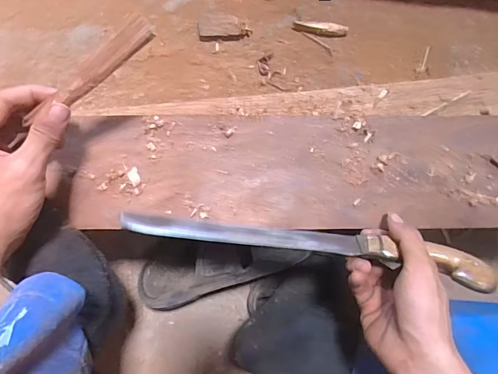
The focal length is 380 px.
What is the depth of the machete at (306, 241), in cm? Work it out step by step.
Endpoints: (122, 212), (497, 276)
Real size ≈ 36.0 cm
Size in pixels = √((497 − 122)² + (276 − 212)²) = 380 px
Depth = focal length × real size ÷ size in pixels = 380 × 36.0 ÷ 380 = 36.0 cm
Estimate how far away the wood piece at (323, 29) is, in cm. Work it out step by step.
Endpoints: (292, 27), (348, 30)
Real size ≈ 8.2 cm
Size in pixels = √((348 − 292)² + (30 − 27)²) = 56 px
Depth = focal length × real size ÷ size in pixels = 380 × 8.2 ÷ 56 = 55.6 cm
